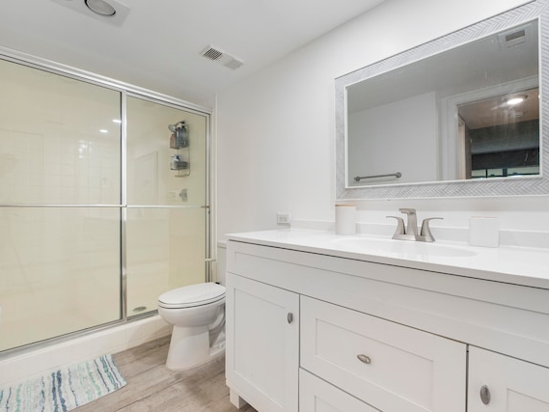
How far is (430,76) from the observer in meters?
1.31

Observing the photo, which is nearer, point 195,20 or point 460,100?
point 460,100

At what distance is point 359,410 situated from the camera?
0.89m

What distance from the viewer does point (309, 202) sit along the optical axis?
1.75 m

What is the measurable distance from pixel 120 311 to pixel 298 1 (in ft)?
8.19

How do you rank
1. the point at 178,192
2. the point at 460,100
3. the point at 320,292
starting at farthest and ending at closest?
1. the point at 178,192
2. the point at 460,100
3. the point at 320,292

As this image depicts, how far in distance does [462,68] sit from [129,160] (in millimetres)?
2373

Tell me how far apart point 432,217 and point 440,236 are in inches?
3.8

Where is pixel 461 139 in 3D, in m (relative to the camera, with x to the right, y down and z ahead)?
(0.85, -0.30, 1.22)

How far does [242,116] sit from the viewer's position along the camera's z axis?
7.35ft

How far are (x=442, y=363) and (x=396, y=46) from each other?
4.73 feet

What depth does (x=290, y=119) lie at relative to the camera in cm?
185

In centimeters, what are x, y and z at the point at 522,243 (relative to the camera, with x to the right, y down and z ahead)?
(97, 15, 105)

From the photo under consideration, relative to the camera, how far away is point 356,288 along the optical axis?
3.01ft

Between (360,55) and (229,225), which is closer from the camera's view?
(360,55)

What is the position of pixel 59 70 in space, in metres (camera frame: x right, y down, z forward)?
(-1.52, -0.96, 1.82)

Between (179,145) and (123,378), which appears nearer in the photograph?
(123,378)

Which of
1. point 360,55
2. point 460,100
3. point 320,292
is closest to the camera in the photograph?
point 320,292

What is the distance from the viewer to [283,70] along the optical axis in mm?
1917

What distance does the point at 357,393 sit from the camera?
904mm

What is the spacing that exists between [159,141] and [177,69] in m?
0.68

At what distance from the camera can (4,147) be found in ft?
5.54

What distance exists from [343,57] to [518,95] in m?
0.89
